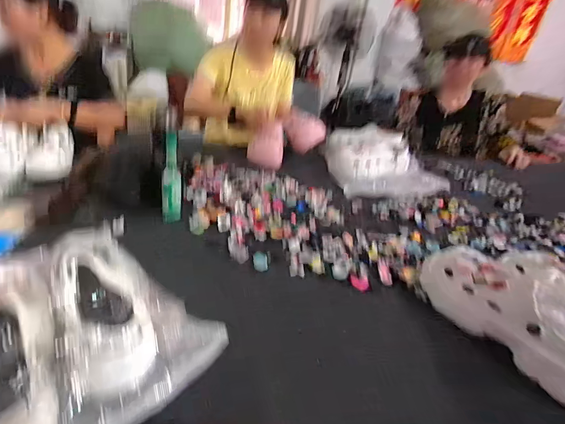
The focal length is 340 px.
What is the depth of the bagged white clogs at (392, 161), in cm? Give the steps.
Edges: (331, 176), (446, 179)
Physical size ≈ 36.7 cm
Size in pixels = √((446 - 331)² + (179 - 176)²) = 115 px
Distance from the camera = focal length · physical size / size in pixels = 340 · 36.7 / 115 = 108.5 cm
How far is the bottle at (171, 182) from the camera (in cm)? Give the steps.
Edges: (172, 130), (171, 222)
Physical size ≈ 19.4 cm
Size in pixels = √((172 - 171)² + (222 - 130)²) = 92 px
Distance from the camera = focal length · physical size / size in pixels = 340 · 19.4 / 92 = 71.7 cm
